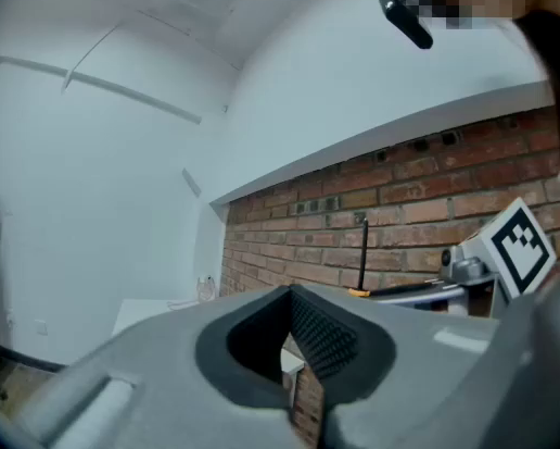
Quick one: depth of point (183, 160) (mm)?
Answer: 1148mm from the camera.
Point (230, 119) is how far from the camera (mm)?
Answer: Point (230, 119) sits about 1235mm away.
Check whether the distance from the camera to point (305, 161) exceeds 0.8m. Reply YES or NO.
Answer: NO
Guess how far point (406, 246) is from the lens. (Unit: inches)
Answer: Approximately 13.3in.
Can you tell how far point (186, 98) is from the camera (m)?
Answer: Point (186, 98) sits about 1.122m away.
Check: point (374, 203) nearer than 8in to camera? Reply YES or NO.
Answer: NO
